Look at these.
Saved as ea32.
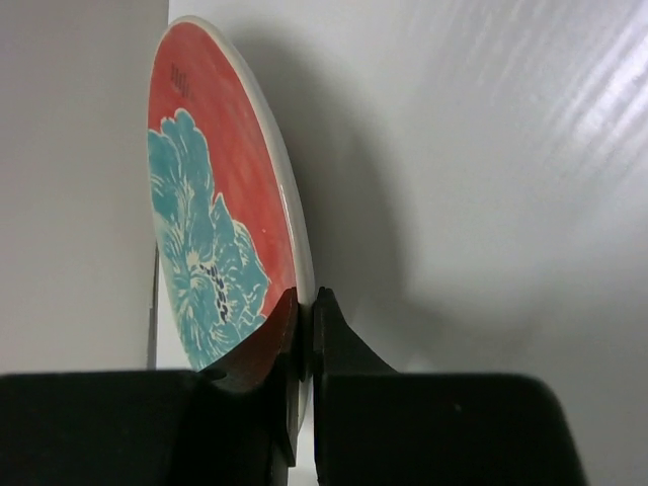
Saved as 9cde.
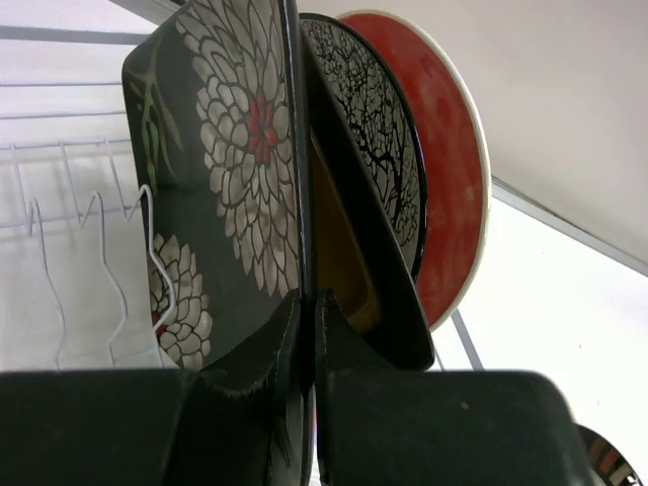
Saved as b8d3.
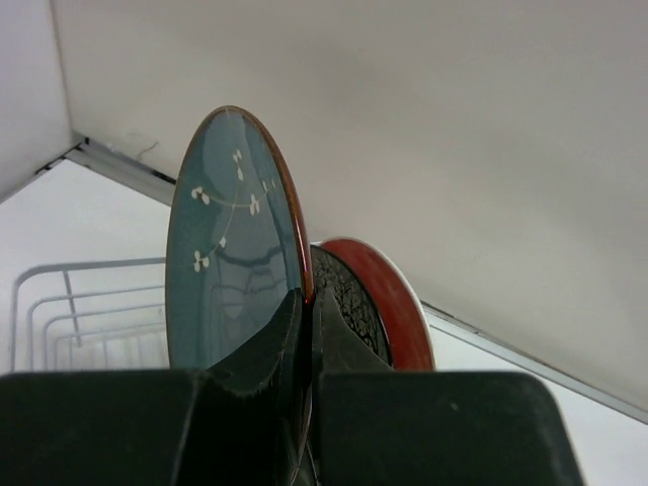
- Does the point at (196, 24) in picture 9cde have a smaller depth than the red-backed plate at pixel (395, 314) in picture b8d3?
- Yes
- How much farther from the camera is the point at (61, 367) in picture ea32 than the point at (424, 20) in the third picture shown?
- 13.5 cm
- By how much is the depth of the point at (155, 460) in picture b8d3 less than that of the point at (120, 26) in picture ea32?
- 25.3 cm
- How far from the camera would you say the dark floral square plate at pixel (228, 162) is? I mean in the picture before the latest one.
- About 18.4 cm
